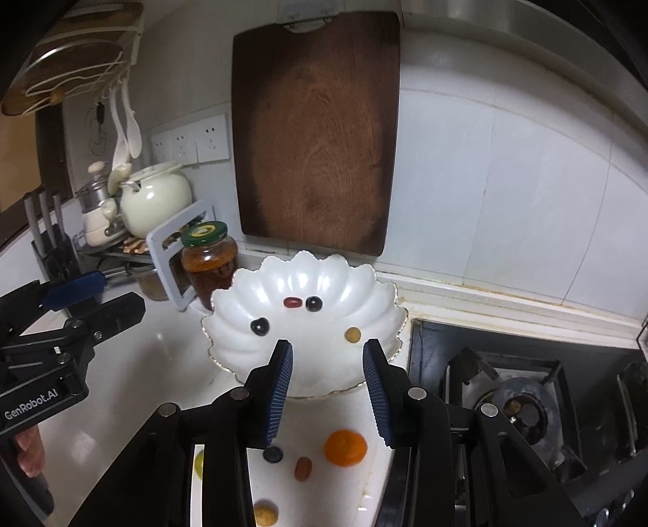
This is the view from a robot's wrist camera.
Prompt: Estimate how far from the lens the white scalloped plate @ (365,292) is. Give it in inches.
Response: approximately 16.4 inches

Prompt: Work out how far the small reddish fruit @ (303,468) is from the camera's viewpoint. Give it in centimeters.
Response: approximately 21.1 centimeters

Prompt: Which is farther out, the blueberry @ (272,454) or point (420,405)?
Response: the blueberry @ (272,454)

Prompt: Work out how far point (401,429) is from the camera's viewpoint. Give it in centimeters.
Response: approximately 6.4 centimeters

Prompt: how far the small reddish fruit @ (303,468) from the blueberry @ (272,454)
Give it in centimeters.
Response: approximately 3.7 centimeters

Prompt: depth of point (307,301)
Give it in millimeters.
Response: approximately 410 millimeters

